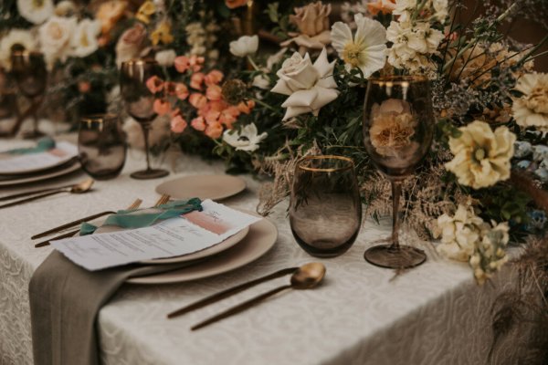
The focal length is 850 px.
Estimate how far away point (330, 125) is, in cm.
119.3
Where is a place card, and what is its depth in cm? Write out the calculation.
Pixel: (157, 238)
Endpoints: (68, 256), (259, 218)
Size in the image = sqrt((259 - 68)^2 + (256 - 218)^2) = 195 px
Physical size ≈ 22.6 cm
Distance = focal length * physical size / size in the image = 850 * 22.6 / 195 = 98.5 cm
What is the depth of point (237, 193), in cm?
123.8
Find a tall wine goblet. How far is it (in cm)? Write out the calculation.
Pixel: (396, 149)
Endpoints: (395, 267), (398, 78)
Size in the image = sqrt((398 - 395)^2 + (267 - 78)^2) = 189 px
Physical size ≈ 21.0 cm
Distance = focal length * physical size / size in the image = 850 * 21.0 / 189 = 94.4 cm
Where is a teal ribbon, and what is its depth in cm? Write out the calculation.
Pixel: (146, 217)
Endpoints: (80, 230), (201, 203)
Size in the image = sqrt((201 - 80)^2 + (230 - 203)^2) = 124 px
Physical size ≈ 15.2 cm
Distance = focal length * physical size / size in the image = 850 * 15.2 / 124 = 104.2 cm
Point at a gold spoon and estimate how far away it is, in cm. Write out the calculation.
Pixel: (297, 283)
Endpoints: (192, 329), (324, 268)
Size in the image = sqrt((324 - 192)^2 + (329 - 268)^2) = 145 px
Physical size ≈ 15.7 cm
Distance = focal length * physical size / size in the image = 850 * 15.7 / 145 = 92.0 cm
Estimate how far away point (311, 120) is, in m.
1.158
